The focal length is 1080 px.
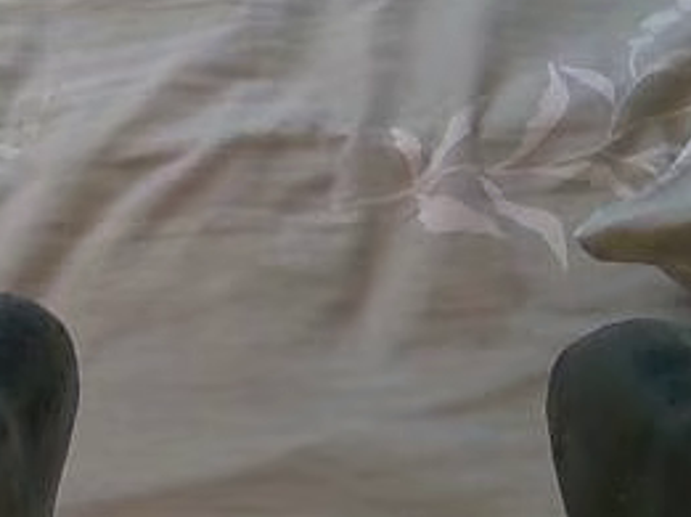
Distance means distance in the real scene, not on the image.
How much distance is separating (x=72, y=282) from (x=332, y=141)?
0.411 ft

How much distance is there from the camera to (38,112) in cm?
46.9

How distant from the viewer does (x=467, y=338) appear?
16.10 inches

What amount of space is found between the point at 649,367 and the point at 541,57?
1.339 feet

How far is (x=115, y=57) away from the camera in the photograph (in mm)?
488

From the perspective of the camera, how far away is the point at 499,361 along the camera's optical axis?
0.404 m

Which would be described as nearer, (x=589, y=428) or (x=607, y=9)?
(x=589, y=428)

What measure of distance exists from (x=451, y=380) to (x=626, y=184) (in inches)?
4.58

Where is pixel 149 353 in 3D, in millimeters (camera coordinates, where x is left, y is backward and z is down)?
(76, -404, 37)

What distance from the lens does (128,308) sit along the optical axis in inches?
16.33

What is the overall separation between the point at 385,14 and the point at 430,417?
20.3 cm

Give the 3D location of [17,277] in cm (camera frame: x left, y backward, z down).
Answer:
(13.4, -42.2, 0.8)

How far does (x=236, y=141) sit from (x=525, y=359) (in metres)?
0.154

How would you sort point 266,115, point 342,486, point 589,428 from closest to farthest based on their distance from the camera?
point 589,428 < point 342,486 < point 266,115

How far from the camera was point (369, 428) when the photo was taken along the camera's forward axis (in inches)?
15.33

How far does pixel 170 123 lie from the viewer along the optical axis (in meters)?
0.465

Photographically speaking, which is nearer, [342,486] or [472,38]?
[342,486]

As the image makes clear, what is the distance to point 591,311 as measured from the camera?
0.415 metres

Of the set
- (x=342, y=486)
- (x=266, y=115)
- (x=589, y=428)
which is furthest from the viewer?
(x=266, y=115)

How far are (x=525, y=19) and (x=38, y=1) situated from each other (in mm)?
231

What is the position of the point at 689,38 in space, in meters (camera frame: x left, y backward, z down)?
(-0.150, -0.486, -0.096)

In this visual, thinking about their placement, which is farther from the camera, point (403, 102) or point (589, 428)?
point (403, 102)

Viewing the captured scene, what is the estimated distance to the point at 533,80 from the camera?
0.474 metres
